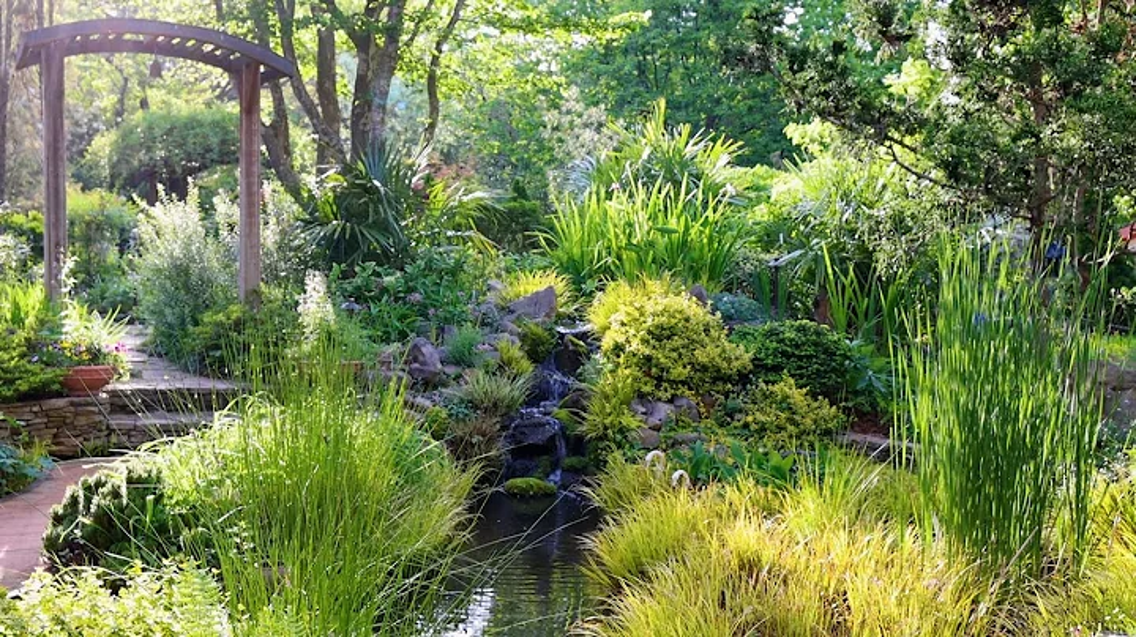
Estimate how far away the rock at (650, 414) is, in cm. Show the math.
Endpoints: (632, 409), (674, 409)
Real size ~ 29.9 cm
Apparent size = 674 - 632 = 42 px
Focal length ~ 1080 px
Distance from the camera = focal length * real size / apparent size = 1080 * 29.9 / 42 = 768.9 cm
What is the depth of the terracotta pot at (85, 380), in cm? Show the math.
Endpoints: (63, 378), (114, 377)
Real size ~ 30.4 cm
Apparent size = sqrt((114 - 63)**2 + (378 - 377)**2) = 51 px
Distance from the camera = focal length * real size / apparent size = 1080 * 30.4 / 51 = 643.8 cm
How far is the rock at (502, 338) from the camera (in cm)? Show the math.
Endpoints: (485, 340), (518, 337)
Real size ~ 26.1 cm
Apparent size = sqrt((518 - 485)**2 + (340 - 337)**2) = 33 px
Distance from the camera = focal length * real size / apparent size = 1080 * 26.1 / 33 = 854.2 cm
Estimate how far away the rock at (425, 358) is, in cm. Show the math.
Endpoints: (424, 338), (424, 384)
Real size ~ 33.5 cm
Apparent size = 384 - 338 = 46 px
Distance from the camera = focal length * real size / apparent size = 1080 * 33.5 / 46 = 786.5 cm
